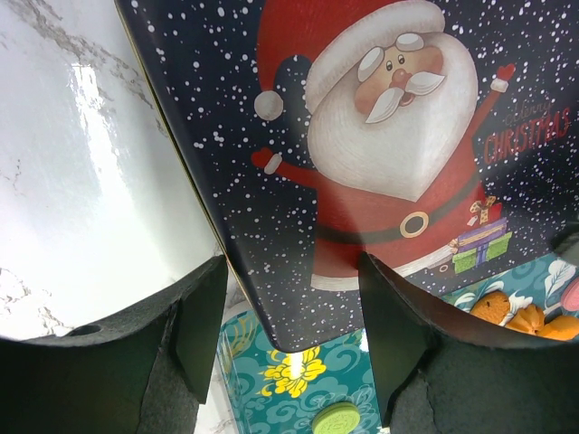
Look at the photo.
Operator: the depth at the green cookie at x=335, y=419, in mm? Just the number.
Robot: 303
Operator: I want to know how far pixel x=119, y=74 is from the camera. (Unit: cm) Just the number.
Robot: 14.6
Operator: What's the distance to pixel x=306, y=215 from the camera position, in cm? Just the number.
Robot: 13.0
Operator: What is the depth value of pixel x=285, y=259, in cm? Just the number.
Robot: 13.8
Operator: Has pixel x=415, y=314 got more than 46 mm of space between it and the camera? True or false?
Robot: true
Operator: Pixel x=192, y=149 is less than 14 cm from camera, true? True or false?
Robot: true
